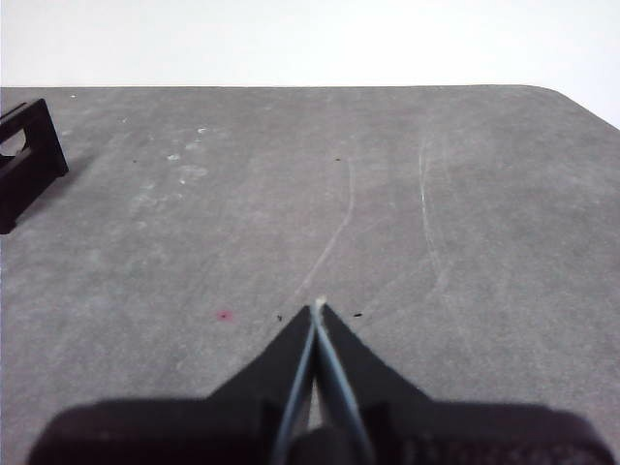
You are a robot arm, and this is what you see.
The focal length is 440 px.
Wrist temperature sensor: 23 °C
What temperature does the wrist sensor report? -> 23 °C
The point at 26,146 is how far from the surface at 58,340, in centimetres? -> 23.3 cm
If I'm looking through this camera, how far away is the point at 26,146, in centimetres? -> 41.3 cm
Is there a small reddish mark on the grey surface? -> Yes, there is.
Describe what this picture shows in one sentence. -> A dark gripper points out over a mostly bare, scuffed grey surface, with part of a dark object at the left edge and a pale background behind.
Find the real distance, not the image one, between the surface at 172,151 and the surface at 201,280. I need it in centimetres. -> 23.9 cm
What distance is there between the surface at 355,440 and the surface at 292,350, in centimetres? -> 2.6 cm
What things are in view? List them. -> A gripper, a grey surface, a dark object at the left edge
